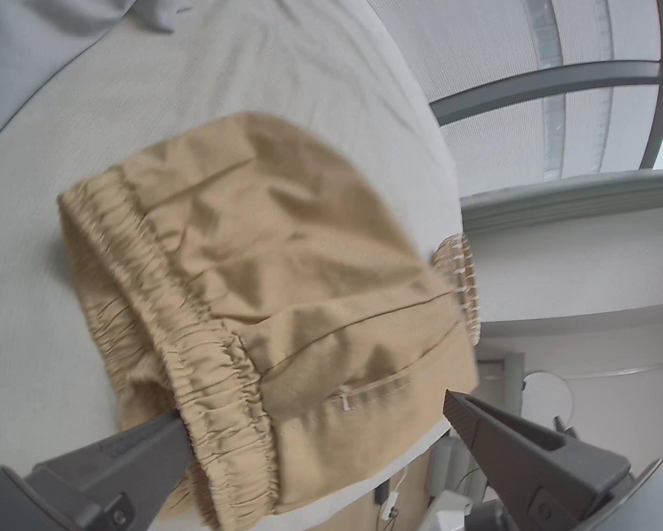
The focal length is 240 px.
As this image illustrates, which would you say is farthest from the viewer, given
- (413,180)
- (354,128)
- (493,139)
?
(493,139)

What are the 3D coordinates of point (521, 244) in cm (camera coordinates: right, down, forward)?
(150.3, -18.4, 159.0)

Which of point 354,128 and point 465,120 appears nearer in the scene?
point 354,128

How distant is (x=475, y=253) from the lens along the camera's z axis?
5.940ft

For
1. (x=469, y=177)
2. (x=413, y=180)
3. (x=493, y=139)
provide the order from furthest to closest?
(x=469, y=177) → (x=493, y=139) → (x=413, y=180)

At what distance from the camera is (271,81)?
206 mm

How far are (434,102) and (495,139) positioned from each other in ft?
1.414

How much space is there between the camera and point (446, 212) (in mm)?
813

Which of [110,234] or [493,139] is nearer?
[110,234]

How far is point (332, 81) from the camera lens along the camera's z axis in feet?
0.981

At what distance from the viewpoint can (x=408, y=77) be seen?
0.800 metres

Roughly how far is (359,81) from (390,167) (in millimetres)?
171

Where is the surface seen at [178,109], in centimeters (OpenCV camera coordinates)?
(-10.6, -11.1, 13.3)

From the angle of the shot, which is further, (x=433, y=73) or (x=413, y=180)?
(x=433, y=73)

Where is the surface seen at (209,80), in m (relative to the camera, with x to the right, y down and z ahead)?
(-0.097, -0.152, 0.152)

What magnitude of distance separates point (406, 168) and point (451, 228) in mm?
483

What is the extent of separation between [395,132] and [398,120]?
2.55 inches

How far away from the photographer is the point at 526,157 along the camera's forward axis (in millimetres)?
1207

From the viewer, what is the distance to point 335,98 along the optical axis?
0.977 feet

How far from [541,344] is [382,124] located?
248.5 cm

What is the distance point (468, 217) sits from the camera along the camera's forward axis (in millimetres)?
1682

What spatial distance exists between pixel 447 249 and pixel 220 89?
1.631 feet

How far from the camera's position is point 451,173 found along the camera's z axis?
1.165 metres
